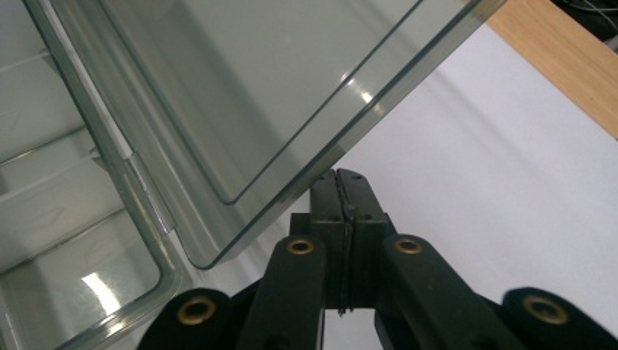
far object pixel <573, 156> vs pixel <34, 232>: pixel <573, 156>
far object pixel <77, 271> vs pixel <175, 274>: pixel <77, 271>
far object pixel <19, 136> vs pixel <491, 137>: pixel <491, 137>
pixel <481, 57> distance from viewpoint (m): 0.193
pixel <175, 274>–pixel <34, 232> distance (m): 0.068
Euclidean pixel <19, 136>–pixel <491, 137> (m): 0.226
